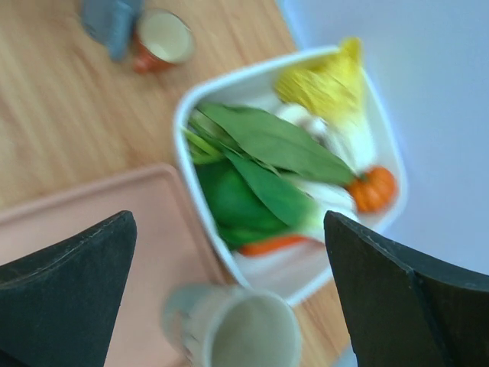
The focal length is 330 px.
Q1. Which horizontal direction in the frame should the gripper slide to line up with the orange mug?
A1. left

Q2. Say the robot moves its gripper 0.2 m forward in the direction it's pointing. Would the fingertips end up short of where they'd be level with the orange mug?
A2. yes

